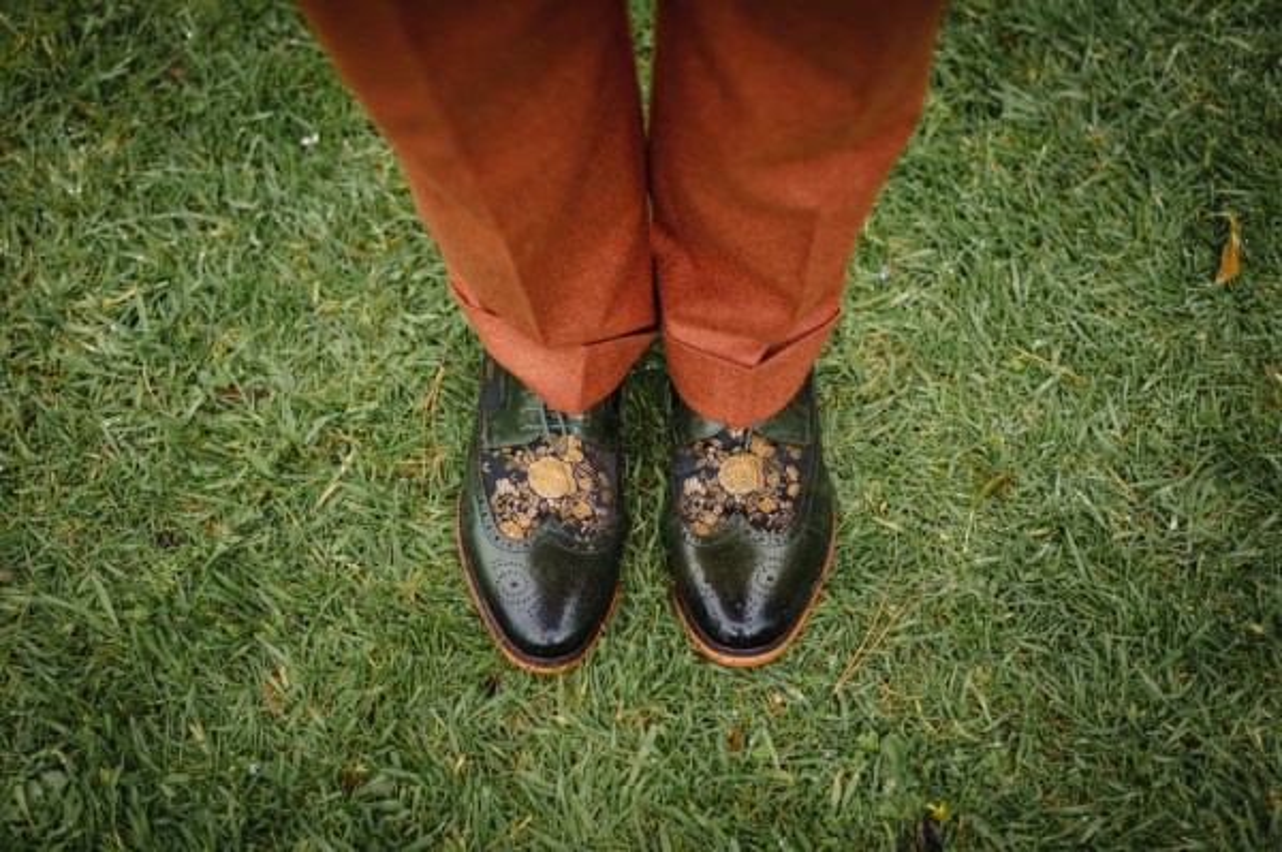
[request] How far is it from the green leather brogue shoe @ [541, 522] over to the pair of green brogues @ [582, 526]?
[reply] 0.027 m.
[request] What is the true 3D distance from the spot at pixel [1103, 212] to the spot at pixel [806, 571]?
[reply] 0.388 m.
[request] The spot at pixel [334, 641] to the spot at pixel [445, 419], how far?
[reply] 0.178 m.
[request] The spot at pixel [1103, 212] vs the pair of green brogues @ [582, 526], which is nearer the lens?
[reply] The pair of green brogues @ [582, 526].
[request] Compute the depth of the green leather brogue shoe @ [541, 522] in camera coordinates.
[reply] 0.734 m.
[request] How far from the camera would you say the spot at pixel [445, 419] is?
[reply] 0.839 m.
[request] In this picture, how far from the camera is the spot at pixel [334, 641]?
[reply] 0.778 m.
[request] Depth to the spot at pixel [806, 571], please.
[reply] 0.757 m.
